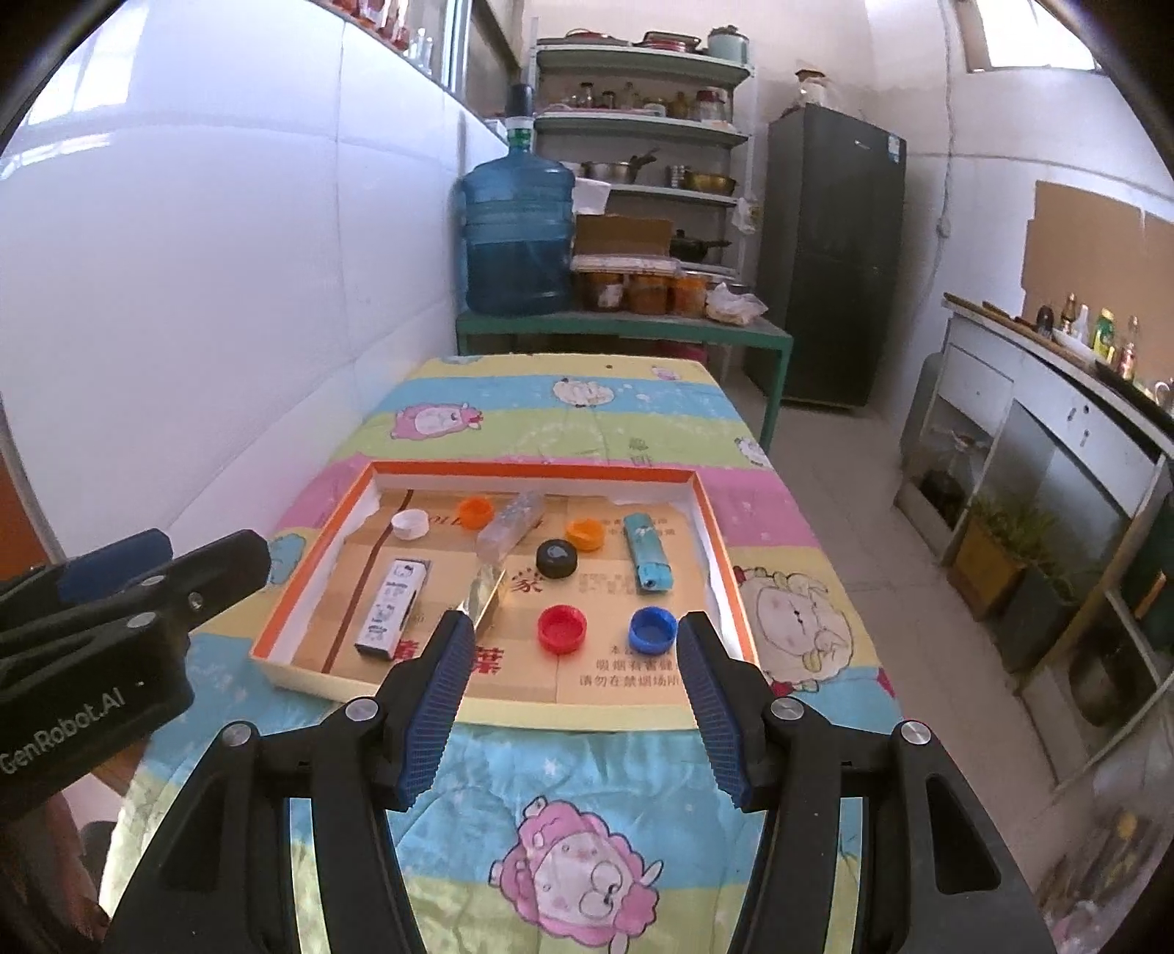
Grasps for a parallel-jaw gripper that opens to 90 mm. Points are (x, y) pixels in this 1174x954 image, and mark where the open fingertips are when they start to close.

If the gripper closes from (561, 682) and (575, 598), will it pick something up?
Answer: Yes

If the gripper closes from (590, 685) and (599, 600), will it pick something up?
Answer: No

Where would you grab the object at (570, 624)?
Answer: [[520, 636], [602, 636]]

